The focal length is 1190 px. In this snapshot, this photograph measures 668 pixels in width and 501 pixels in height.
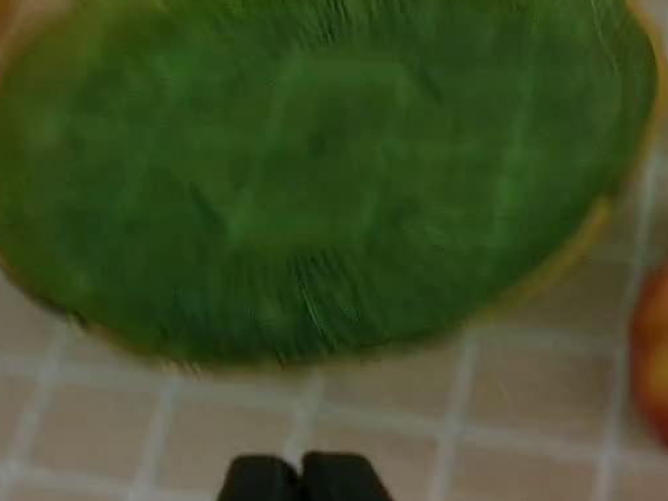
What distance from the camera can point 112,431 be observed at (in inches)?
12.02

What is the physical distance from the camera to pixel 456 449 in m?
0.286

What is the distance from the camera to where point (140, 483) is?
0.967 feet

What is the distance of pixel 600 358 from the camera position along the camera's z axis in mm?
293

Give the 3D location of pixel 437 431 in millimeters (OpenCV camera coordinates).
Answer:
(25, 44, 289)

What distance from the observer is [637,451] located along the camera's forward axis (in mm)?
278

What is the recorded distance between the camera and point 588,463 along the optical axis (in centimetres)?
27.8

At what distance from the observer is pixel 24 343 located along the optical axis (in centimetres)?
32.8

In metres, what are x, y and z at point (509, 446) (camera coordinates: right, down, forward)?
(0.041, 0.046, 0.284)

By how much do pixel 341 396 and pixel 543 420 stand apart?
0.050 meters

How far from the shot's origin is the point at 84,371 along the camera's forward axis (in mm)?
318

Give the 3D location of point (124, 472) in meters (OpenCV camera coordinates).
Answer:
(-0.053, 0.056, 0.297)

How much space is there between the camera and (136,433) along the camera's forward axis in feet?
0.996

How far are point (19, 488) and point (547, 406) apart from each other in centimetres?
13.3
